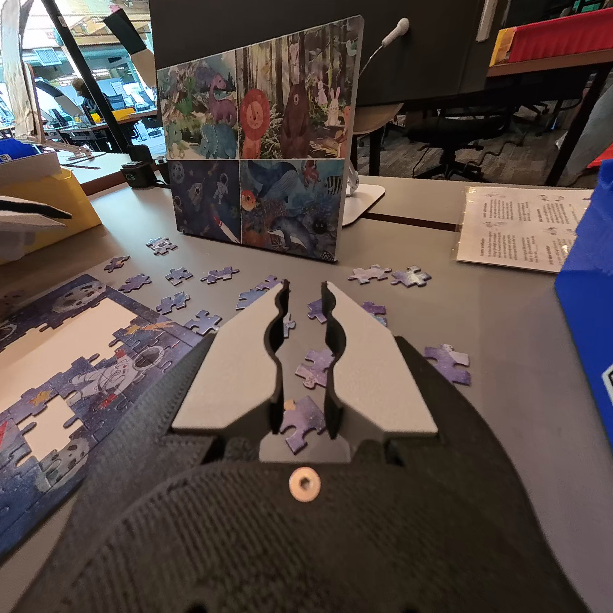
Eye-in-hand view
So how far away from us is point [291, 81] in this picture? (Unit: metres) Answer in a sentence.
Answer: The depth of point [291, 81] is 0.27 m.
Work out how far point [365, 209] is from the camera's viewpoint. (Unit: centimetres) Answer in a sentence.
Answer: The range from the camera to point [365, 209] is 41 cm.
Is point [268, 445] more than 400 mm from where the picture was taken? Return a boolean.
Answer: false
